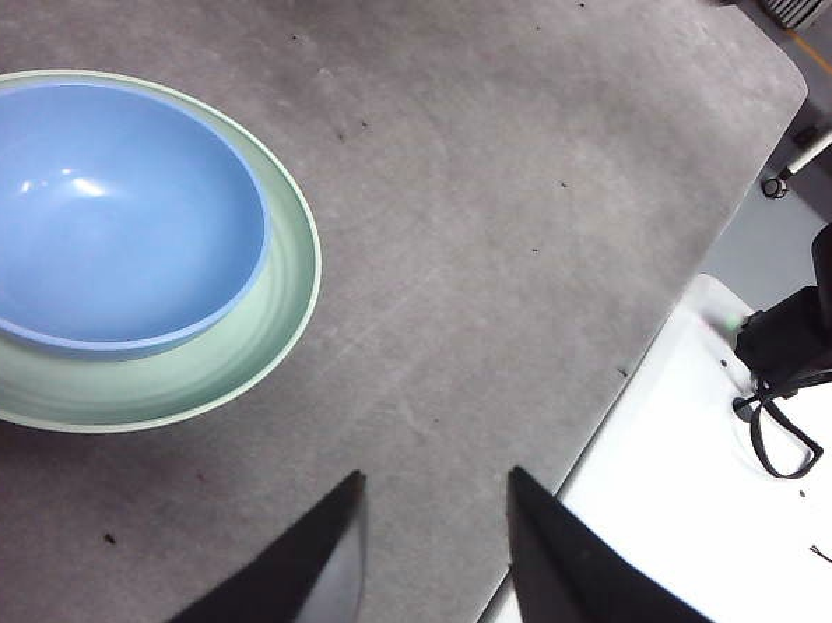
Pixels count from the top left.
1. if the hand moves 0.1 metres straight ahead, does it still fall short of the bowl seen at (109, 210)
Yep
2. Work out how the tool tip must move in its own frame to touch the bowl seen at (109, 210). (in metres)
left 0.157; up 0.021; forward 0.200
